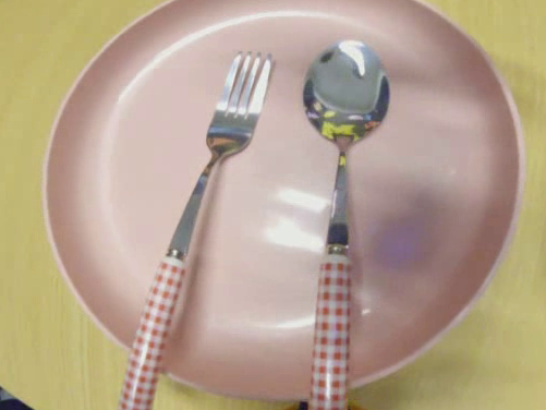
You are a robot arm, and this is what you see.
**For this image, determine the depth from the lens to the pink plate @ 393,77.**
Around 136 millimetres

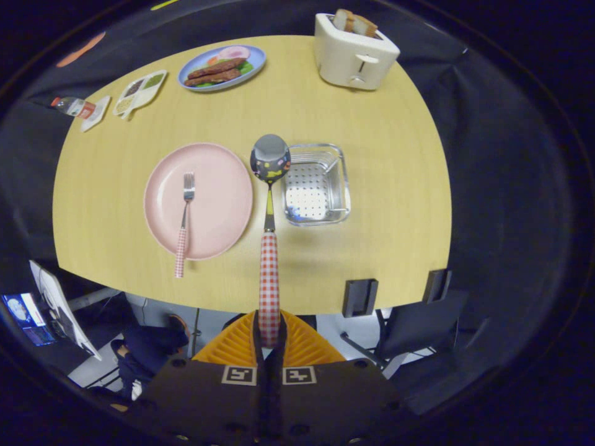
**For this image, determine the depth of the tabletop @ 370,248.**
Around 315 millimetres

